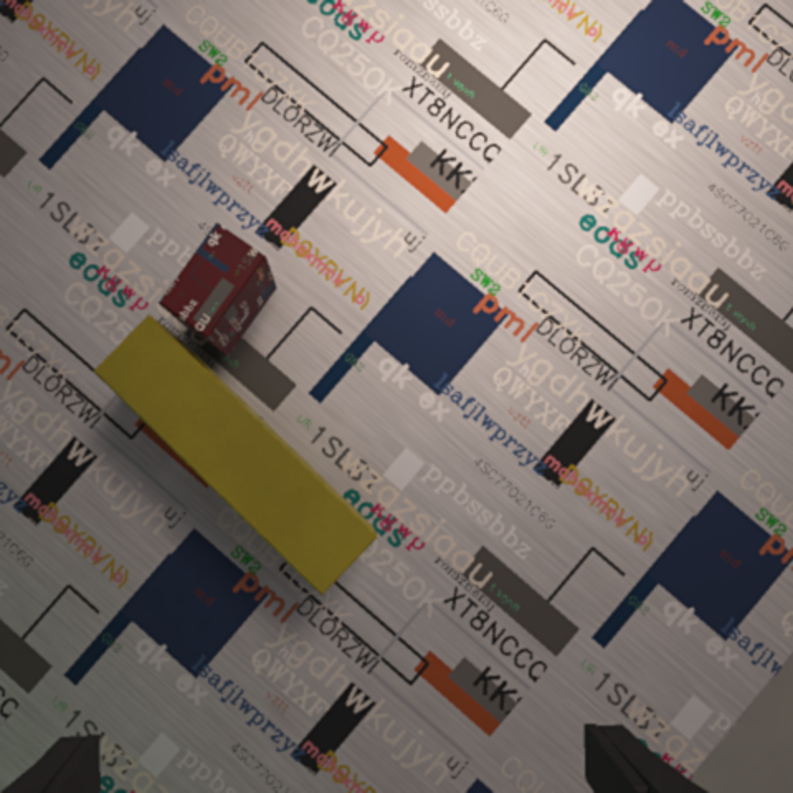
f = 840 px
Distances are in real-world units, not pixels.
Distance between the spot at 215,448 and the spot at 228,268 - 0.07 m
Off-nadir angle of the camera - 6°
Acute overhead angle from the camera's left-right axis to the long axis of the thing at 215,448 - 44°
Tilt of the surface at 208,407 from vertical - 90°
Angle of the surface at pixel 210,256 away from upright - 90°
